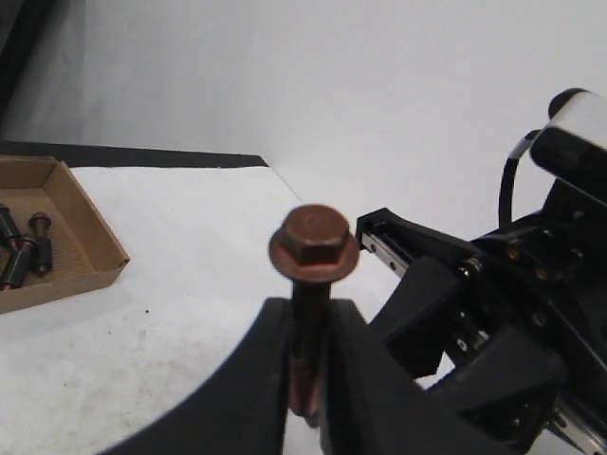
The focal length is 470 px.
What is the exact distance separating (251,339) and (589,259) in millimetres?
150

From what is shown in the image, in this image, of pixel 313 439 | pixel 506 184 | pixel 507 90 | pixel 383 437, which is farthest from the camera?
pixel 507 90

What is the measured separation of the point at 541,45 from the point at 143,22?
900mm

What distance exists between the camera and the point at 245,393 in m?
0.074

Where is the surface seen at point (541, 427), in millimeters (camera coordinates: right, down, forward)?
(81, 75, 161)

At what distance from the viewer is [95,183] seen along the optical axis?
60.8 cm

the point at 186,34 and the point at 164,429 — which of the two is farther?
the point at 186,34

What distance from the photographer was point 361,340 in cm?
9.3

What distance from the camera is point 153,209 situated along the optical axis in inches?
25.21

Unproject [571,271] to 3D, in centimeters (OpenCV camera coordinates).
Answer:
(9.7, 2.3, 17.2)

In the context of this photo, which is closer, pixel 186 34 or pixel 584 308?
pixel 584 308

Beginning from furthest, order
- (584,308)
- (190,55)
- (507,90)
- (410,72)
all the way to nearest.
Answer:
1. (190,55)
2. (410,72)
3. (507,90)
4. (584,308)

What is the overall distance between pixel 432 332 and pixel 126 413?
33.4cm

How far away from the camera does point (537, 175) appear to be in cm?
67.8

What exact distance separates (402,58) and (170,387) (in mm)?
606

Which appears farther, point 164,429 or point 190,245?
point 190,245

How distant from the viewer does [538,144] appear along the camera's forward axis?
0.176m

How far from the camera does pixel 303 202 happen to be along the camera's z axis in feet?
3.088

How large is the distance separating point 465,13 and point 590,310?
2.118 feet

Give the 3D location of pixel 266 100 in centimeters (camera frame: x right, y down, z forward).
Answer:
(-7.9, -21.9, 96.3)

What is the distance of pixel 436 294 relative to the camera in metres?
0.177

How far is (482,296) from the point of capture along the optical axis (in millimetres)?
180
